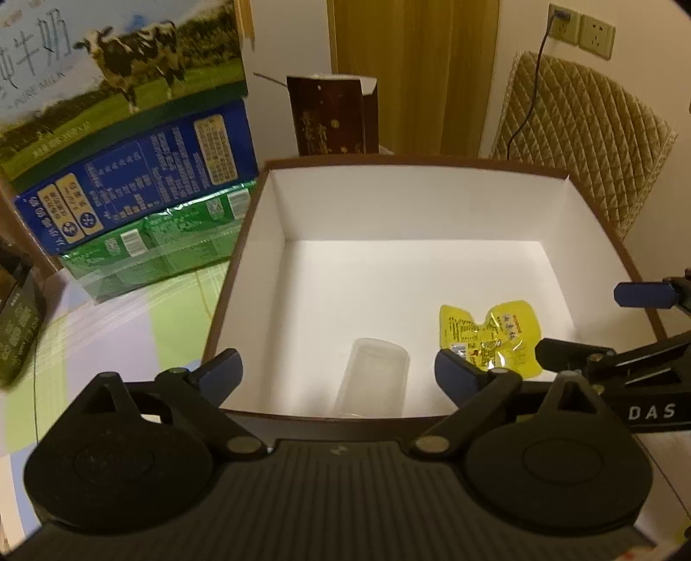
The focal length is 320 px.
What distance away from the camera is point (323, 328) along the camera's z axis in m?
0.312

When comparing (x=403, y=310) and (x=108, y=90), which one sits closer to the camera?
(x=108, y=90)

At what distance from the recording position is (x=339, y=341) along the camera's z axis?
0.301 metres

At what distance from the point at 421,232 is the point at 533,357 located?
7.51 inches

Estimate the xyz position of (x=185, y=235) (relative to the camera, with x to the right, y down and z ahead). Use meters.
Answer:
(-0.167, -0.042, 0.320)

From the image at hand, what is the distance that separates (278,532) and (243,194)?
0.320m

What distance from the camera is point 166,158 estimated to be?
260mm

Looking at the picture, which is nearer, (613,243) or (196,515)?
(196,515)

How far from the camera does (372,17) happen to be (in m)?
0.412

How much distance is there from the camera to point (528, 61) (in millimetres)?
520

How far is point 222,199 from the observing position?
1.028 feet

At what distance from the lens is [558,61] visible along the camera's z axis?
0.469m

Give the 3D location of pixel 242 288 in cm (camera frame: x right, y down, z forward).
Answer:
(-7.2, 1.0, 23.3)

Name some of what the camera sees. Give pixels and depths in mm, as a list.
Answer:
- cow (108, 64): 168 mm
- packet (490, 334): 274 mm
- green pack (146, 250): 313 mm
- big open box (276, 207): 340 mm
- blue carton (143, 177): 262 mm
- checked cloth (129, 327): 318 mm

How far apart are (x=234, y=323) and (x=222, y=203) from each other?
0.158 m

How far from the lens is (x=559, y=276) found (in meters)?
0.321

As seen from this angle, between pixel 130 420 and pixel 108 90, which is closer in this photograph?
pixel 130 420

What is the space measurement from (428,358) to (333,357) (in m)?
0.088
